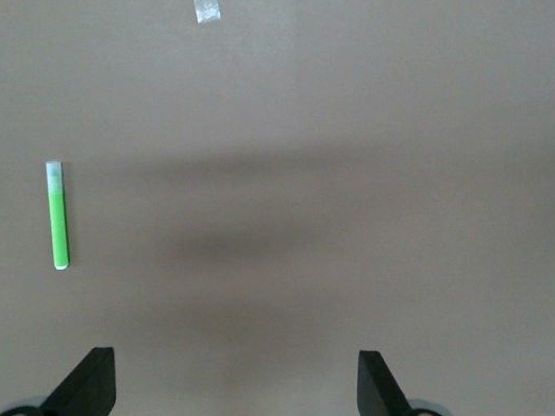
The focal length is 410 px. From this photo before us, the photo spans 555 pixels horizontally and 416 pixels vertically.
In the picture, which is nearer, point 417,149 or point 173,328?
point 417,149

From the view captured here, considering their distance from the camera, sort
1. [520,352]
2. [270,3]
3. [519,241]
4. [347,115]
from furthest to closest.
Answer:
[520,352]
[519,241]
[347,115]
[270,3]

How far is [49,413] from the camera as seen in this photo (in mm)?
110

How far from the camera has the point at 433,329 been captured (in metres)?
0.56

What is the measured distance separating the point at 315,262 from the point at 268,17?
0.950 ft

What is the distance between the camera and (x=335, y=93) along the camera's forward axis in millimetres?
460

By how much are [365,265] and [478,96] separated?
9.43 inches

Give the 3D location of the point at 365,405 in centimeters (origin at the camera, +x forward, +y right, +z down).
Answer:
(14.0, 3.0, 6.7)

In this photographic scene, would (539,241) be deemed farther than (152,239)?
Yes

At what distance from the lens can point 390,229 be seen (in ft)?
1.69

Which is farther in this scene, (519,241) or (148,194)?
(519,241)

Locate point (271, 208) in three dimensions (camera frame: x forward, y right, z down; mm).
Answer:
(494, -7, 0)

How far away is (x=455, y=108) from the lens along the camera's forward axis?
1.559ft

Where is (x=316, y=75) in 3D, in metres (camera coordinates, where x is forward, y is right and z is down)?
(0.452, 0.042, -0.146)

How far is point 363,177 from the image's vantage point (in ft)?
1.61

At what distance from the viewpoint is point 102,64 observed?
0.43 m

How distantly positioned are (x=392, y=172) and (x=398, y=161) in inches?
0.54

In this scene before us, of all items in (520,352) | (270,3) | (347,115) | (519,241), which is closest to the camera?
(270,3)

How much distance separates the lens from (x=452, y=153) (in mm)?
491

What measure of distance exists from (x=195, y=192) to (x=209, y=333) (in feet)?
0.63

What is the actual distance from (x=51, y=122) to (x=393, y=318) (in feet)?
1.59

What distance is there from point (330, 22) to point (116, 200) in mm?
312

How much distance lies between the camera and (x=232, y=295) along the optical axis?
1.721 ft
